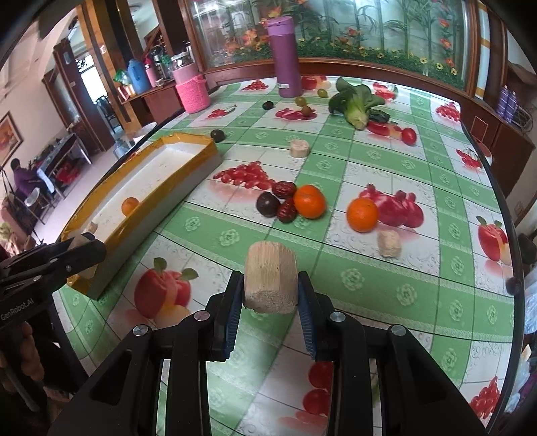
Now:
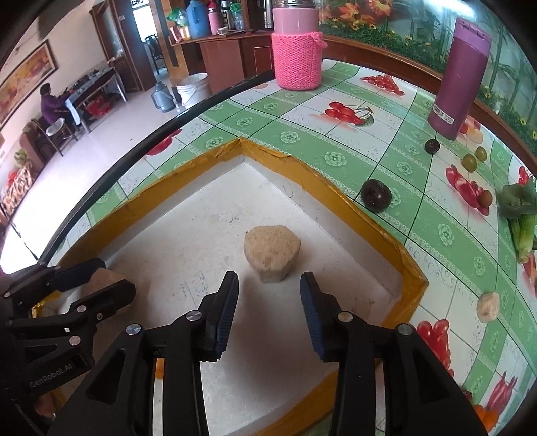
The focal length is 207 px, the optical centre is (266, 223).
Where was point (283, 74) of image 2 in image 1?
[186, 105]
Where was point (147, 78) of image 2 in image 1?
[105, 139]
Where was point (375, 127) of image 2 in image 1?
[234, 112]
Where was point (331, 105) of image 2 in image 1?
[212, 112]
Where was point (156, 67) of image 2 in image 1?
[111, 127]
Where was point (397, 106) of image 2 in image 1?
[257, 96]
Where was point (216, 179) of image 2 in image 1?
[155, 157]
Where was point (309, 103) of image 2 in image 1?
[201, 116]
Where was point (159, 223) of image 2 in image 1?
[132, 178]
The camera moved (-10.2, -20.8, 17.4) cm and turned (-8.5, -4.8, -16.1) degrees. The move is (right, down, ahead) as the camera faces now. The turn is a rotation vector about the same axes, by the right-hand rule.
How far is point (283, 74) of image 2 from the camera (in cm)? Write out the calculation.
Same point in image 1: (186, 105)
Lens distortion: too large to triangulate
Depth by eye ≈ 26.3 cm
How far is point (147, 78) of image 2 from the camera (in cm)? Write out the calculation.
Same point in image 1: (105, 139)
Lens distortion: too large to triangulate
Depth by eye ≈ 240.6 cm
